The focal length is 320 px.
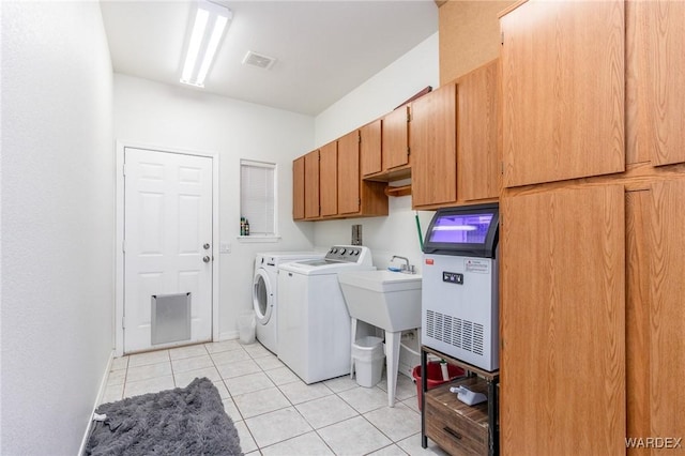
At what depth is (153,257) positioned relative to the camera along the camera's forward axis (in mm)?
3617

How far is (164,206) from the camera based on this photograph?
3688 millimetres

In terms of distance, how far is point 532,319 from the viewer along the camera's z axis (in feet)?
4.51

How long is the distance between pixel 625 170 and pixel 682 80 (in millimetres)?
289

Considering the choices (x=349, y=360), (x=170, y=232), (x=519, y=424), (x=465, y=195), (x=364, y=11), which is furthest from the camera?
(x=170, y=232)

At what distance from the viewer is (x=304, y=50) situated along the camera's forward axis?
304cm

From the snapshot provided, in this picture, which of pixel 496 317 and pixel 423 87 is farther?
pixel 423 87

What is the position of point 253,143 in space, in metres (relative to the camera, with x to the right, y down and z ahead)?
(-1.18, -1.11, 4.25)

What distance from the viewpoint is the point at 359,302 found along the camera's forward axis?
2.69 m

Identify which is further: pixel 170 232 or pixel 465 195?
pixel 170 232

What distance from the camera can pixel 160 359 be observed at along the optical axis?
11.0 feet

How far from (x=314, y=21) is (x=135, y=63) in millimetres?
1965

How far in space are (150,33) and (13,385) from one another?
2.92 m

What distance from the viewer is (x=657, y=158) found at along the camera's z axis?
1.05 m

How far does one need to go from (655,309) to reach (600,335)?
185 mm

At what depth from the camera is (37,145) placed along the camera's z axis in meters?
1.13

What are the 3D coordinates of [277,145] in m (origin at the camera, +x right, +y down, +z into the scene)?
(-0.89, -1.14, 4.42)

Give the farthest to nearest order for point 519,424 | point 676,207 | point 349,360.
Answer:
point 349,360 > point 519,424 > point 676,207

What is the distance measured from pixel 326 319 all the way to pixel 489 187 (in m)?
1.75

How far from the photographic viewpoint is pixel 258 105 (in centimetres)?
428

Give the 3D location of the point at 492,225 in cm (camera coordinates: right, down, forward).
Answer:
(80, -1, 171)

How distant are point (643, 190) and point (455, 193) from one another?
3.27ft
